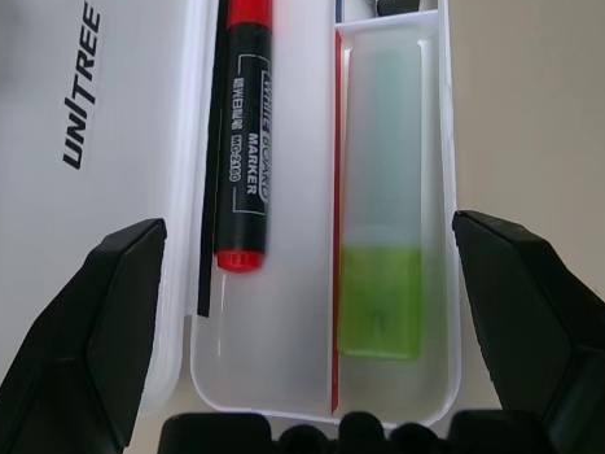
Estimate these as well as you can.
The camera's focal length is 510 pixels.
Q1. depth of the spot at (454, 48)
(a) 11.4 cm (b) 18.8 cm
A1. b

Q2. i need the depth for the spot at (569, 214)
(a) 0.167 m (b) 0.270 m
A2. a

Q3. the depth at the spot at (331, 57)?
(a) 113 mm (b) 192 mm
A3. b

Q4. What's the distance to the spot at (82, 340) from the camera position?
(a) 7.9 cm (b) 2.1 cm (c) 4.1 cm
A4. a

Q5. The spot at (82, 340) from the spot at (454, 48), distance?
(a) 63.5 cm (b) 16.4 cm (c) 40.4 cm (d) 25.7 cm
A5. b

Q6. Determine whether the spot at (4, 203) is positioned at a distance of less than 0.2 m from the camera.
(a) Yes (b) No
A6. a

